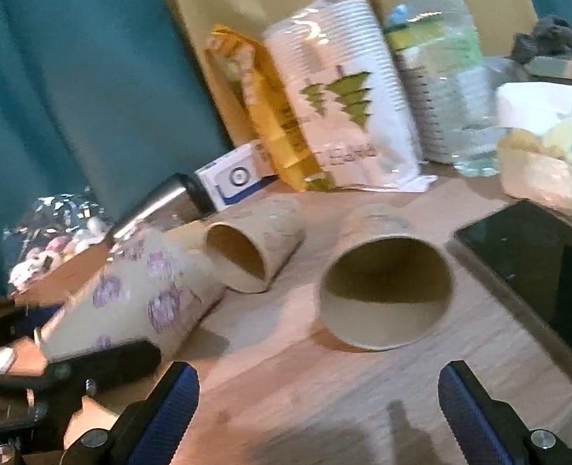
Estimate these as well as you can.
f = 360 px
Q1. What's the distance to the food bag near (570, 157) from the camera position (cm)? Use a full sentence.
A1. The photo places the food bag near (570, 157) at a depth of 18.7 centimetres.

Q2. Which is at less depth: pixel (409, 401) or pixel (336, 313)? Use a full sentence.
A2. Out of pixel (409, 401) and pixel (336, 313), closest to the camera is pixel (409, 401).

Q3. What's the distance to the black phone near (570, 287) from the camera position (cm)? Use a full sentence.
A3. By my estimate, the black phone near (570, 287) is 15.0 centimetres from the camera.

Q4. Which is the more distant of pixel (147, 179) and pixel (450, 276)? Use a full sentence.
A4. As for pixel (147, 179) and pixel (450, 276), the farther away is pixel (147, 179).

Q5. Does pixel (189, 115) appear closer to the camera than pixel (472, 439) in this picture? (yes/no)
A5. no

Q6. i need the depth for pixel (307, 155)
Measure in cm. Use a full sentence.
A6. The photo places pixel (307, 155) at a depth of 48.5 centimetres.

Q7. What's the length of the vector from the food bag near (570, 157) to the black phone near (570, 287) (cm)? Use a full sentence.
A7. The 3D distance between the food bag near (570, 157) and the black phone near (570, 287) comes to 9.9 centimetres.

